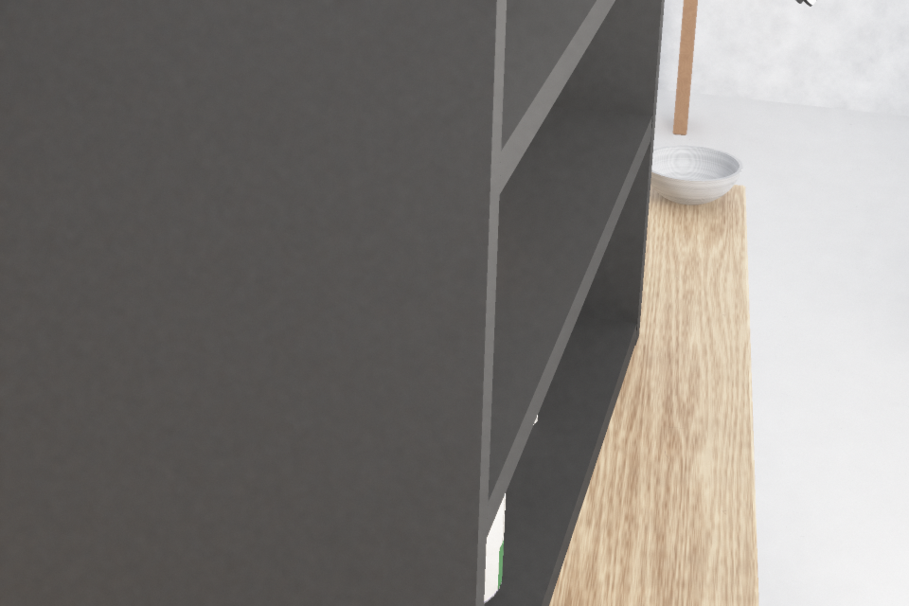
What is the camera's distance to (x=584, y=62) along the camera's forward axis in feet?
3.720

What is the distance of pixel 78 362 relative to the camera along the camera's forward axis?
0.695 metres

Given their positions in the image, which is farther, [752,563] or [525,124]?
[752,563]

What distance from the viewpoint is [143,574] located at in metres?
0.731

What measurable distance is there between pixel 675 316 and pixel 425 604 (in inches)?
22.93

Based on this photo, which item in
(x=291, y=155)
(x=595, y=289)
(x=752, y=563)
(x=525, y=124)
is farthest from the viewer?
(x=595, y=289)

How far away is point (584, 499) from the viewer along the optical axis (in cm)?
102.2

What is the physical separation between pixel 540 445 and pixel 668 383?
5.83 inches

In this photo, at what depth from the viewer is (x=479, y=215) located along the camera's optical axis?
63.0cm

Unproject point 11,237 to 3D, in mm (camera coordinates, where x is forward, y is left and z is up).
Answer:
(679, 170, 25)

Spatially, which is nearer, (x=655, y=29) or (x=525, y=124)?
(x=525, y=124)

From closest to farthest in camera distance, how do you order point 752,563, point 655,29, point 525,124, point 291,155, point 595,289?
point 291,155, point 525,124, point 752,563, point 655,29, point 595,289

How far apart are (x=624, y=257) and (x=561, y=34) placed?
420mm

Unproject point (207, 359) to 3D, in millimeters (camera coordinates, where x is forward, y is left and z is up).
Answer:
(681, 95, -22)

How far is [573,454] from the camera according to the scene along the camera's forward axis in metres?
1.034

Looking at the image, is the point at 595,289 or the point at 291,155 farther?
the point at 595,289

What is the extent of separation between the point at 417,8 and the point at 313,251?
0.102 m

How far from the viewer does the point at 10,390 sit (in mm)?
708

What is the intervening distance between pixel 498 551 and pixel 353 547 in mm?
198

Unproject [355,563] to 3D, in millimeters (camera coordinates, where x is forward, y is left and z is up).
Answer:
(704, 39, -104)

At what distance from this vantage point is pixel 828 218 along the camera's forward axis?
11.284ft

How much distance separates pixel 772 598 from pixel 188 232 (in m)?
1.716

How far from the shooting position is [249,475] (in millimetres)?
698
